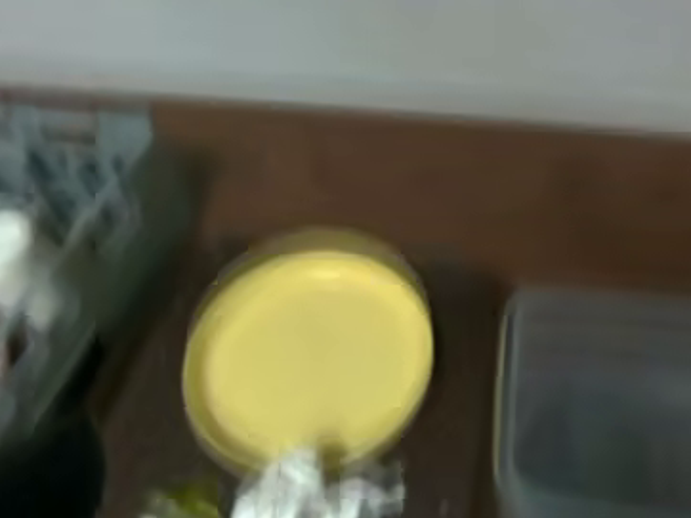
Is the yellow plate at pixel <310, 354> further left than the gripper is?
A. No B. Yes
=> B
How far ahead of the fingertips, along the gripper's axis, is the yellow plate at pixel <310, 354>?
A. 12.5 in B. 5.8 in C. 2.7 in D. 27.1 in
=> A
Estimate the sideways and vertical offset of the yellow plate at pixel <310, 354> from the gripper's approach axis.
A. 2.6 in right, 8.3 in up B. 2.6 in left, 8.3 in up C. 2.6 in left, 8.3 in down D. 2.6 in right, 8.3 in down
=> C
